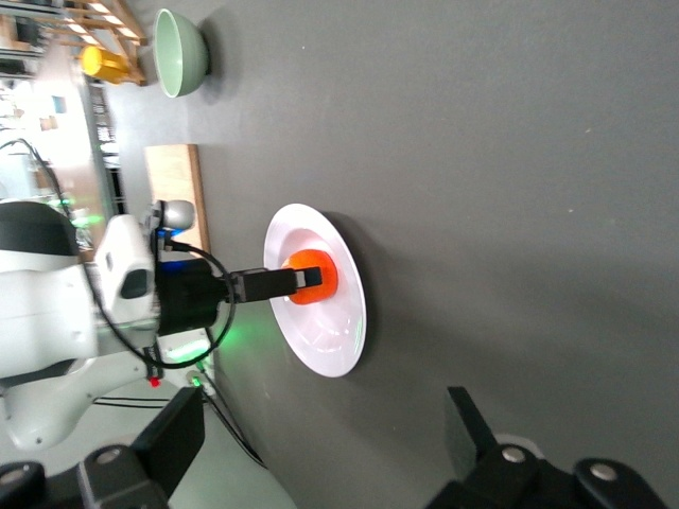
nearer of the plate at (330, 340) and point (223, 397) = the plate at (330, 340)
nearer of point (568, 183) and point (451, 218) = point (568, 183)
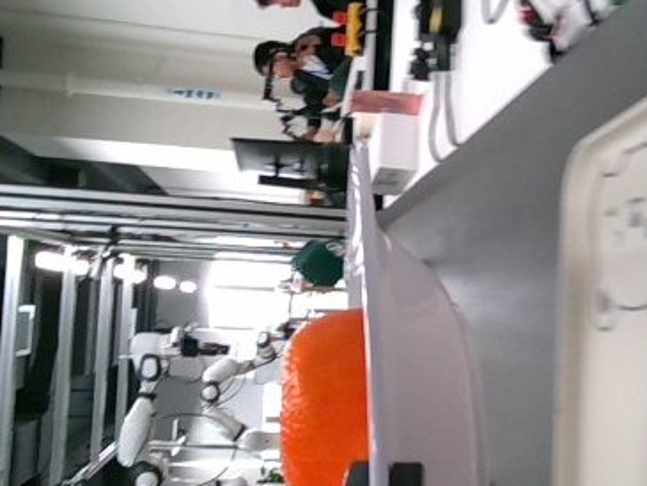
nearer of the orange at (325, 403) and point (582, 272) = the orange at (325, 403)
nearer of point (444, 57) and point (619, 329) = point (619, 329)
